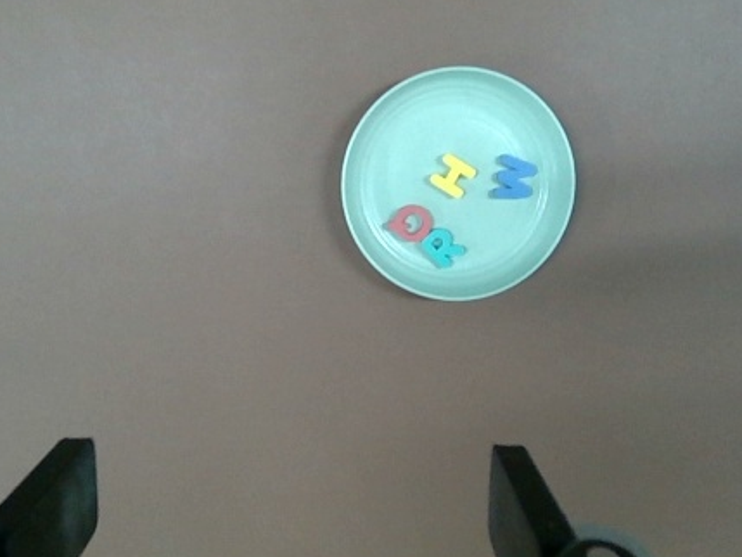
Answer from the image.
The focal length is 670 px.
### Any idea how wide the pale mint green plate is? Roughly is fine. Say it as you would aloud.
Eight inches.

